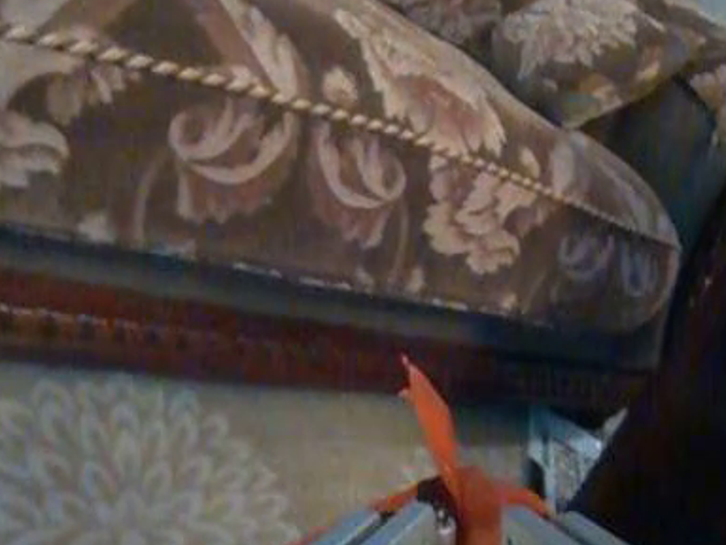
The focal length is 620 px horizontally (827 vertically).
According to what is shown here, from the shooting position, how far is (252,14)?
70.0cm

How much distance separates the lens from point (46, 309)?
2.539 feet

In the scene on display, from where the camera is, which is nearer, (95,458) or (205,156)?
(205,156)

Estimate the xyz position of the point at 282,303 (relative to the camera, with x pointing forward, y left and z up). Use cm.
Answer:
(91.1, 11.4, -3.4)

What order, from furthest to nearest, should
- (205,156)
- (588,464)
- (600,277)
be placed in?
(588,464) → (600,277) → (205,156)

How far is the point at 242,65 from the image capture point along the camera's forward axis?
675 millimetres

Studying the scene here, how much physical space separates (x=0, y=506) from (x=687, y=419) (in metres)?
0.792

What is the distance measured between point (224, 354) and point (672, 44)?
3.367 ft

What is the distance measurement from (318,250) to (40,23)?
33.3 centimetres

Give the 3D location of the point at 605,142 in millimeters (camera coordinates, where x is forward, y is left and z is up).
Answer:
(1309, -536, 214)

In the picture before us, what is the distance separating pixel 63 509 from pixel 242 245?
32.9 centimetres

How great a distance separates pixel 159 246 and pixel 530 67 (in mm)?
879

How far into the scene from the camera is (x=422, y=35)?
3.752ft

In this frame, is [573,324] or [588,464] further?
[588,464]

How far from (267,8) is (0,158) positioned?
0.965 ft

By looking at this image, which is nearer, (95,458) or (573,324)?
(95,458)

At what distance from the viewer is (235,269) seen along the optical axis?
0.744m

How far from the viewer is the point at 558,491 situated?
48.52 inches

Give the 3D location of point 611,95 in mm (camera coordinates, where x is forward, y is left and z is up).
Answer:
(1212, -507, 270)

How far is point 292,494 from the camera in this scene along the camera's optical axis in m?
0.938

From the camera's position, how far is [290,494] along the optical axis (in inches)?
36.86

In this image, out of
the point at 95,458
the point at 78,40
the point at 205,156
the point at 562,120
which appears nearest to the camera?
the point at 78,40

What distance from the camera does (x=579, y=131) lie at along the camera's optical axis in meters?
1.218
